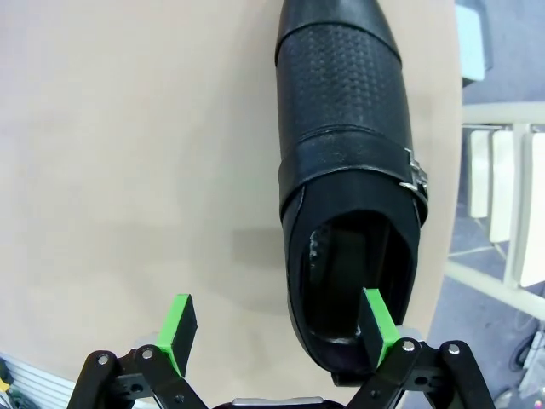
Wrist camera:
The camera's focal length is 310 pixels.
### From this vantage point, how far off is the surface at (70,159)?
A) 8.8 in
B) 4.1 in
A

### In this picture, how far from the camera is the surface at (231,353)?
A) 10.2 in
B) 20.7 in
A

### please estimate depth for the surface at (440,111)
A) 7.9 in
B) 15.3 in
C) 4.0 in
A

